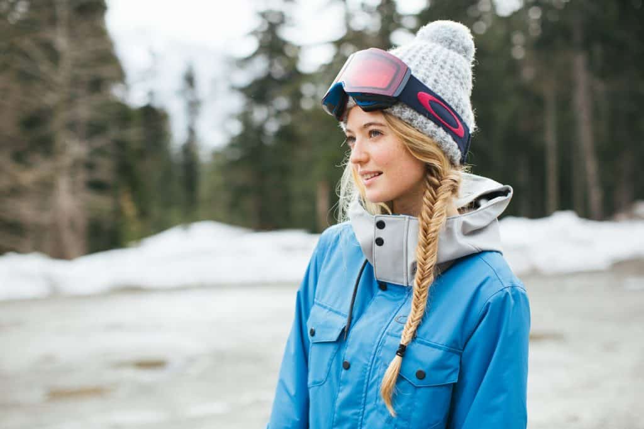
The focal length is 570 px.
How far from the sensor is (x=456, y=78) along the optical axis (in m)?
1.96

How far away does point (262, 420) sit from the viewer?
16.5ft

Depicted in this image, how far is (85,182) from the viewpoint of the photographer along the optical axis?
2350 centimetres

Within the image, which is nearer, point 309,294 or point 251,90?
point 309,294

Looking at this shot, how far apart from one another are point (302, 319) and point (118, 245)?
26.2 meters

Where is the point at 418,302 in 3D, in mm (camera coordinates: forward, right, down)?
(1699, 285, 259)

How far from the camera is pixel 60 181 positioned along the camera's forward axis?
61.0ft

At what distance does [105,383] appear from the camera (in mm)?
6242

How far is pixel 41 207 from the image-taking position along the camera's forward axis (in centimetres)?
1941

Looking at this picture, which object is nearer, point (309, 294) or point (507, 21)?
point (309, 294)

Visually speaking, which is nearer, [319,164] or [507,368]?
[507,368]

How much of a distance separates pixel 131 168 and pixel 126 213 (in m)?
2.28

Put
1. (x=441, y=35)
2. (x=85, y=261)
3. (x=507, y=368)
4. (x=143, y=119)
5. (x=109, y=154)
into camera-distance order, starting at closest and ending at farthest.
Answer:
(x=507, y=368), (x=441, y=35), (x=85, y=261), (x=109, y=154), (x=143, y=119)

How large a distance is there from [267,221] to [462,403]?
28.5 metres

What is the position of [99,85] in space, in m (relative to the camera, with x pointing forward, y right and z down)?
(23.53, -9.13, -5.26)

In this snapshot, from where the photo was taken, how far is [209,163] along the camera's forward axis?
49.8m

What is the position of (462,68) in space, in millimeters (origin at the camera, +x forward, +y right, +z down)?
(1972, 482, -501)

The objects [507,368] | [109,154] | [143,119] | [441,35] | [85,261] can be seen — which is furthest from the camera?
[143,119]

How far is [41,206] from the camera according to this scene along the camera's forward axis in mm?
19391

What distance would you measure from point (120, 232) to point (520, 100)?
23.2 m

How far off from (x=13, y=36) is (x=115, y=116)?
6.77 metres

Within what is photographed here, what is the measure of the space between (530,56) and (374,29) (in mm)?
19403

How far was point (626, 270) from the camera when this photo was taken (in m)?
13.9
